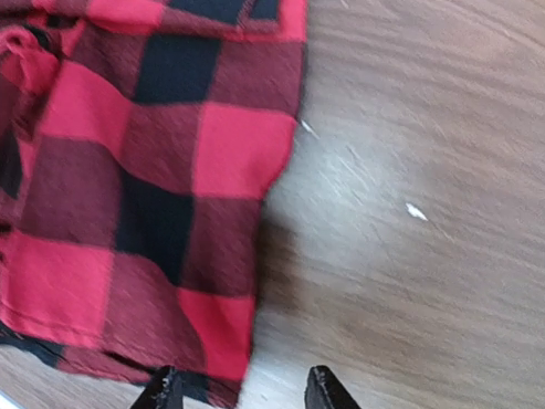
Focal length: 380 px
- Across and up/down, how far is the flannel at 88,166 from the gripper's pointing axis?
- left by 5.7 cm / up by 4.1 cm
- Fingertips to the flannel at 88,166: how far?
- 9.2 cm
